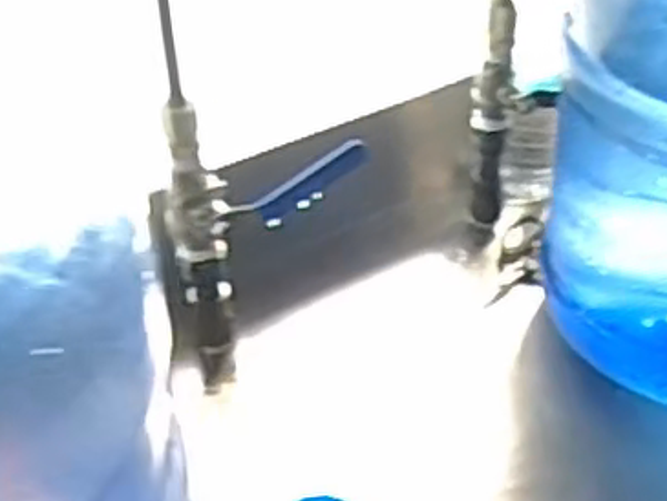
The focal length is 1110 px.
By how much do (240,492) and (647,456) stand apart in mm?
266

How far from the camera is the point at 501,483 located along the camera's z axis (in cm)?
70.7

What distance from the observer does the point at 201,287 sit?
76.8 cm

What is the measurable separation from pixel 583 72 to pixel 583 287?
0.490 feet

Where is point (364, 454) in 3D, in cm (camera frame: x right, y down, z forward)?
(2.1, 13.7, 74.8)

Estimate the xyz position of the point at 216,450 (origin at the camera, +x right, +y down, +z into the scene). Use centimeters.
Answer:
(-7.7, 13.4, 75.0)

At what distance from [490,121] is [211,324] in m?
0.255

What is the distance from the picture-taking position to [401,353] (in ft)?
2.696

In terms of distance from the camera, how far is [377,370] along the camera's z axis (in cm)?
81.1

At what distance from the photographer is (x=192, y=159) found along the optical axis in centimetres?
70.6

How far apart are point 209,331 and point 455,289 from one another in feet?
0.638

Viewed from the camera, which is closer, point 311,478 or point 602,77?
point 602,77

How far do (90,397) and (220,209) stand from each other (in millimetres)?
394

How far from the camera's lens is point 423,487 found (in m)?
0.714

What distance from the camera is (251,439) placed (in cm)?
76.3

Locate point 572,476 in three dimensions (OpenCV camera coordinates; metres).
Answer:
(0.156, 0.147, 0.708)

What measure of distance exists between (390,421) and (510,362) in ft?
0.324

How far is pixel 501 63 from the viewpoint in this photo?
80.6 cm

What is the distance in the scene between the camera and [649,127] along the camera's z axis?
611mm
